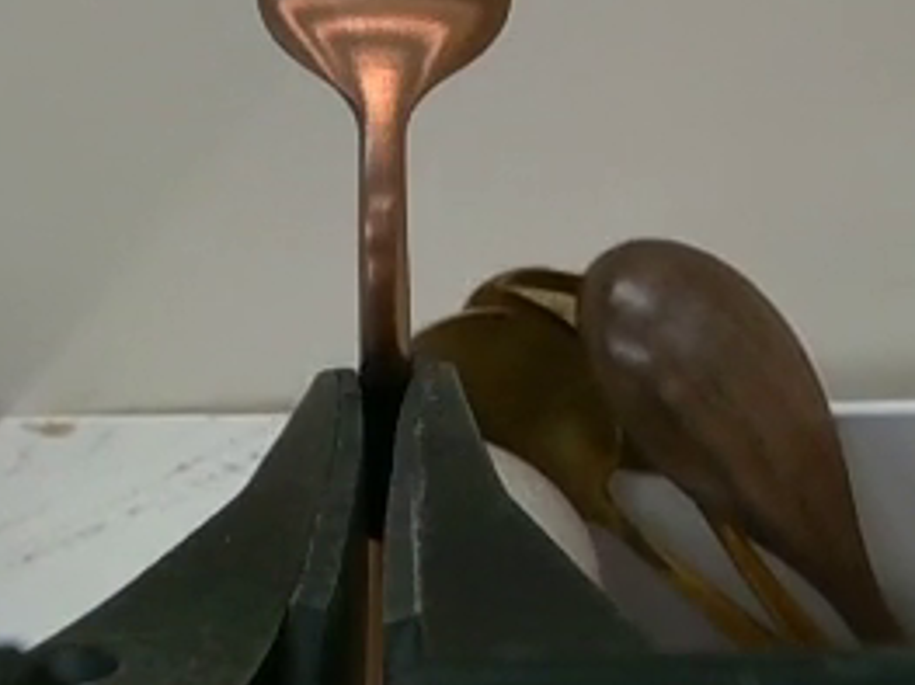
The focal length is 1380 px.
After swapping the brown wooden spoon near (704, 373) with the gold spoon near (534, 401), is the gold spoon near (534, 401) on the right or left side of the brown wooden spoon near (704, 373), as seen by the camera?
right
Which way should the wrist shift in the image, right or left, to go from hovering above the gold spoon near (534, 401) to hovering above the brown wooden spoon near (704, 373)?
right
